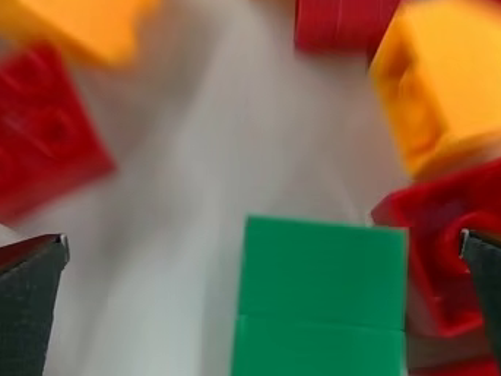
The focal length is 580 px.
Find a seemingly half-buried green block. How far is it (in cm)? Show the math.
Position in the image: (317, 353)
Opposite edges: (236, 329), (403, 344)
Size in pixels = sqrt((403 - 236)^2 + (344 - 329)^2) = 168 px
Actual size: about 3.0 cm
Distance from the camera = focal length * actual size / size in pixels = 580 * 3.0 / 168 = 10.4 cm
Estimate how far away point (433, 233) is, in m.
0.119
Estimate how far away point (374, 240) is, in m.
0.105
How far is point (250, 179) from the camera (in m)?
0.139
